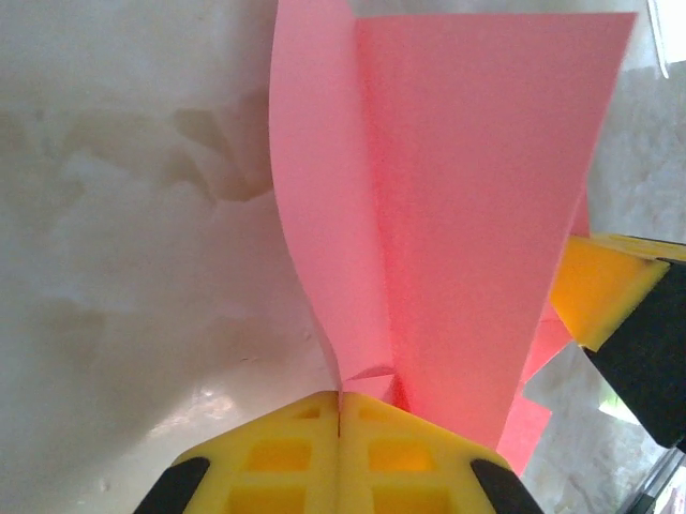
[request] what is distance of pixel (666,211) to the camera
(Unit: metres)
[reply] 0.334 metres
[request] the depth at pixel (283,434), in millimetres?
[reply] 73 millimetres
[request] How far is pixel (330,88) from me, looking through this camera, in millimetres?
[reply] 111 millimetres
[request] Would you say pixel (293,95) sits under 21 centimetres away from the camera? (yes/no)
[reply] yes
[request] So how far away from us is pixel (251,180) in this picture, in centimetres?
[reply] 10.2 centimetres
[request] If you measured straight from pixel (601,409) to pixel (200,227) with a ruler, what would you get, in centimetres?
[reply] 32.1 centimetres
